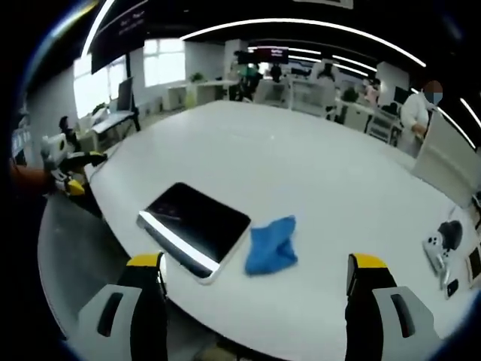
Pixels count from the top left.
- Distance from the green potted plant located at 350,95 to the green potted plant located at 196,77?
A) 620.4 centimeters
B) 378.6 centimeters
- B
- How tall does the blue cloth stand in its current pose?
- 3.0 centimeters.
